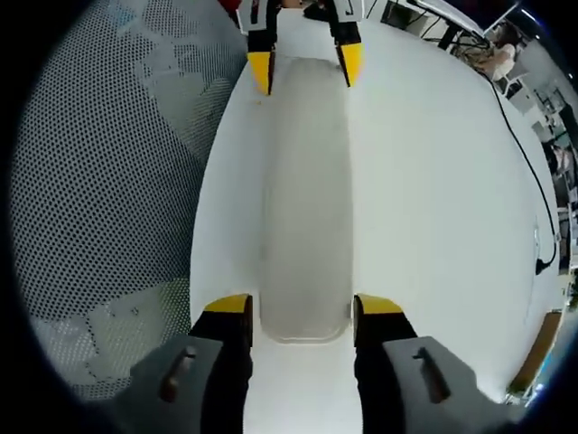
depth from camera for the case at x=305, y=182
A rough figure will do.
13 centimeters from the camera.
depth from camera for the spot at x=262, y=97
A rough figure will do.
17 centimeters from the camera.
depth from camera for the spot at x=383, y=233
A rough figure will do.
14 centimeters from the camera.
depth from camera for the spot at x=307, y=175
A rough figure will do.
13 centimeters from the camera.
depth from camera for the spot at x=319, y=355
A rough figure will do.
12 centimeters from the camera.
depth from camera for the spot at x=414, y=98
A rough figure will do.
18 centimeters from the camera.
